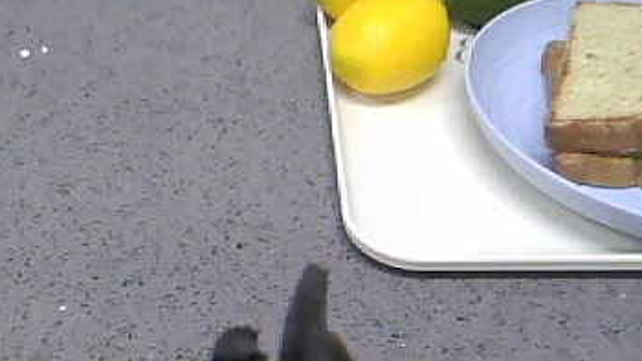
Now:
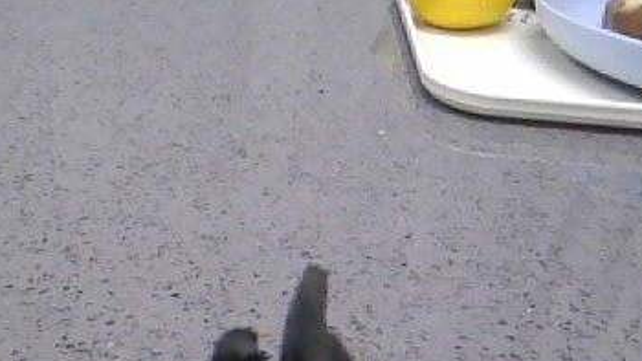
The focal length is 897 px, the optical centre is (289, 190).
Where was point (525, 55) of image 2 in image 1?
[457, 134]
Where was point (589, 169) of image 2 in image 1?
out of view
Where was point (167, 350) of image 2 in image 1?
out of view
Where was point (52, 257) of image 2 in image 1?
out of view
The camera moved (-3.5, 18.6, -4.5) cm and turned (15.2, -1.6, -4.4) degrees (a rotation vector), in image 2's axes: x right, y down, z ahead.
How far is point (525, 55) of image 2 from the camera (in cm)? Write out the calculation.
Match in image 1: (457, 134)
Lens distortion: small
With the camera's turn undone = (457, 134) rotated by (-15.2, 1.6, 4.4) degrees = (482, 389)
Disparity in y = 389 − 55 = 334 px
Pixels from centre = 389 − 190 = 199 px
Depth = (focal length × move down − pixels from centre × move ahead) ÷ disparity = (897 × 18.6 − 199 × (-4.5)) ÷ 334 = (16684.2 − (-895.5)) ÷ 334 = 17579.7 ÷ 334 = 52.6 cm
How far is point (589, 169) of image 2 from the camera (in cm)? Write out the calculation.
Match in image 1: out of view, so can't triangulate
Depth ≈ 38.7 cm
